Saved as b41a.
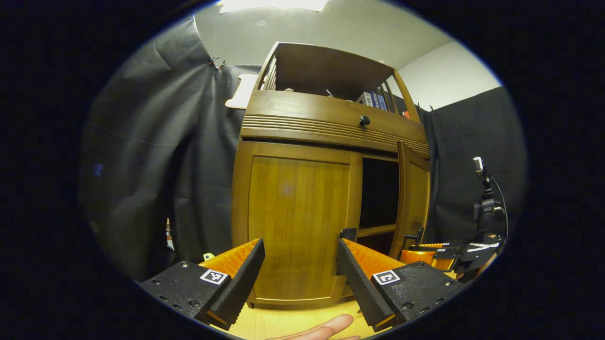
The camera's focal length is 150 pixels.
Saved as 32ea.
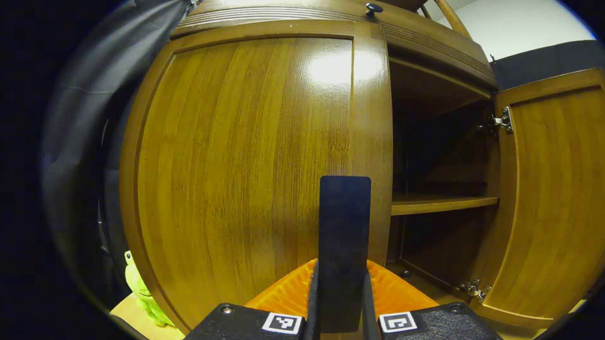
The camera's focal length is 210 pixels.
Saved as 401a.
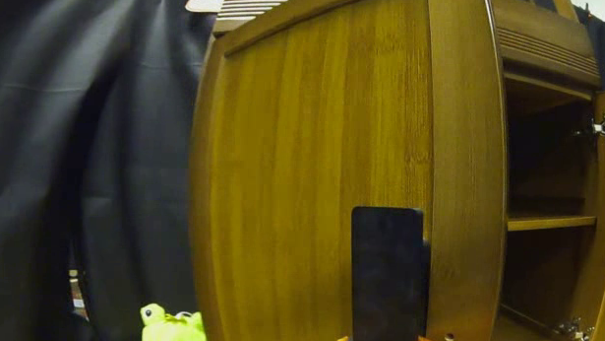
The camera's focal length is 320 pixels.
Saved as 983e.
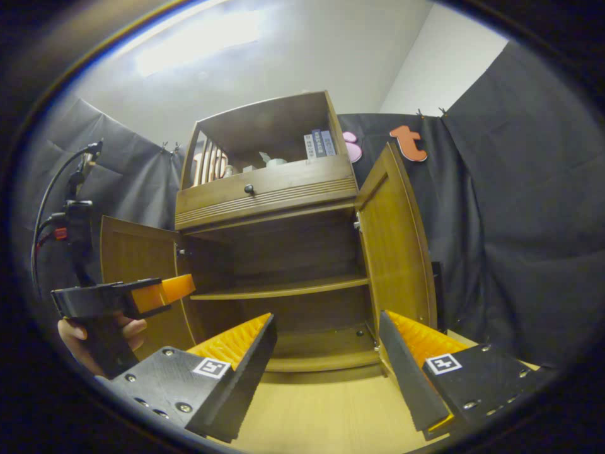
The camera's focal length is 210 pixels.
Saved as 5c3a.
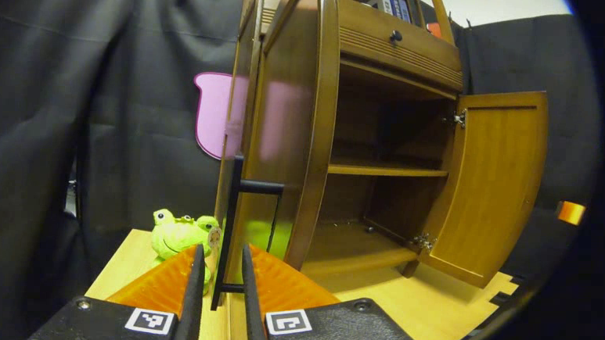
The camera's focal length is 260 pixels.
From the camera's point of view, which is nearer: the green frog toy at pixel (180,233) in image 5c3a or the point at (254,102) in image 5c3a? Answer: point at (254,102) in image 5c3a
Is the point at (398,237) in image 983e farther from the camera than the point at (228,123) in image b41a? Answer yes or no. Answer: No.
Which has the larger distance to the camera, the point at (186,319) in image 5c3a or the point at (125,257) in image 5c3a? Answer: point at (125,257) in image 5c3a
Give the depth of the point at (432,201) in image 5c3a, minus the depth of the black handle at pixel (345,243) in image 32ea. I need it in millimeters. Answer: 483
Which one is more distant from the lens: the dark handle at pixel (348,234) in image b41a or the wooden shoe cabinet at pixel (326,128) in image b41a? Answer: wooden shoe cabinet
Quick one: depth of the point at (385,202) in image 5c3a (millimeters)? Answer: 777
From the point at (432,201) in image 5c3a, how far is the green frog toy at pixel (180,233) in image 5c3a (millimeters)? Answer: 582
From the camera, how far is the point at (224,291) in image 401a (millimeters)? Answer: 243
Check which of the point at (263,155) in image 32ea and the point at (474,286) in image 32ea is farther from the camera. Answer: point at (474,286) in image 32ea
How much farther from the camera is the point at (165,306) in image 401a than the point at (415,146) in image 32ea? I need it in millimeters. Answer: 97
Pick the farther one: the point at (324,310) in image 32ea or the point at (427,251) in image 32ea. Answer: point at (427,251) in image 32ea
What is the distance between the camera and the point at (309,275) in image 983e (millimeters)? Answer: 788
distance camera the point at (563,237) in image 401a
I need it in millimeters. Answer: 357
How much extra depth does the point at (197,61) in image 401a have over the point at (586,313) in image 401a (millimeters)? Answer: 347
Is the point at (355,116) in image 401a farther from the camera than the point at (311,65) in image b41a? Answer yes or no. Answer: No.
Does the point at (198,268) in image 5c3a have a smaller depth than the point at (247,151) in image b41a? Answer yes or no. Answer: Yes.
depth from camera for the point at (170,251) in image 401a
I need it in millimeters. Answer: 570
